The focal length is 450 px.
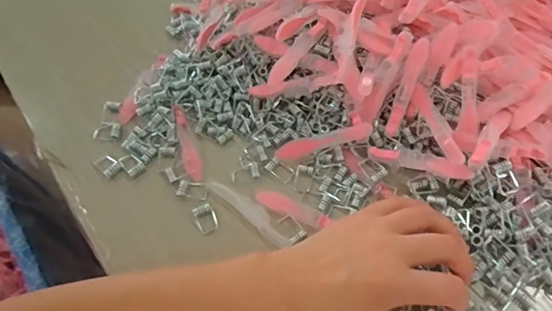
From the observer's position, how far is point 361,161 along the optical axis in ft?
1.19

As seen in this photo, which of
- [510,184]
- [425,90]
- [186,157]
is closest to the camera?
[510,184]

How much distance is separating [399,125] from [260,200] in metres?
0.13

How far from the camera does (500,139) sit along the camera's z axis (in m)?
0.33

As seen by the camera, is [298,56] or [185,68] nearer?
[298,56]

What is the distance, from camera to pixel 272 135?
39.6 centimetres

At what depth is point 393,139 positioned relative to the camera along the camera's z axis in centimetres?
36.0

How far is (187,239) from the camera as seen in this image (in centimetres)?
36.7

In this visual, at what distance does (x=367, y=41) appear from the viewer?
37.0 cm

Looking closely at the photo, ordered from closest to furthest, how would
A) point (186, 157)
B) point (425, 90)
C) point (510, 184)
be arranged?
point (510, 184) < point (425, 90) < point (186, 157)

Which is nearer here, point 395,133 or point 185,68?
point 395,133

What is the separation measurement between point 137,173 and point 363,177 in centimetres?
19.0

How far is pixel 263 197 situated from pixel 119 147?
14.1 centimetres

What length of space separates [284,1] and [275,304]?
26.3 centimetres

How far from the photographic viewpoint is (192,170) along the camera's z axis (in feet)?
1.29

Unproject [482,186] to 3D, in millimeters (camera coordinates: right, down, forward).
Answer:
(155, 24, 326)

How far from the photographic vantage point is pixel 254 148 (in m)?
0.39

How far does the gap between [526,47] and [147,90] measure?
0.34 meters

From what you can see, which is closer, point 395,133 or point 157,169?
point 395,133

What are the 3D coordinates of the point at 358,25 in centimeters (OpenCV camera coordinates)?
(6.9, -10.8, 37.0)

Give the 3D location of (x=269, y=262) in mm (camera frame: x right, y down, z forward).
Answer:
(-4, 71, 305)

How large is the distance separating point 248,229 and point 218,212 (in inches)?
1.19

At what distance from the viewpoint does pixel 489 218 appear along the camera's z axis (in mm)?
319
